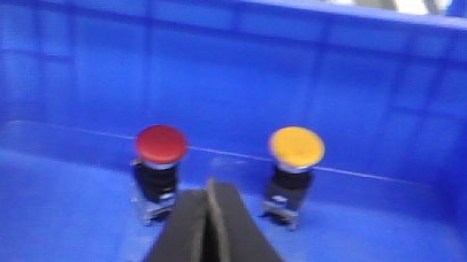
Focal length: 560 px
The span of the yellow button at (x=296, y=146) from edge to edge is 3.9 centimetres.
The span of the red button at (x=160, y=143) from edge to edge is 3.7 centimetres.
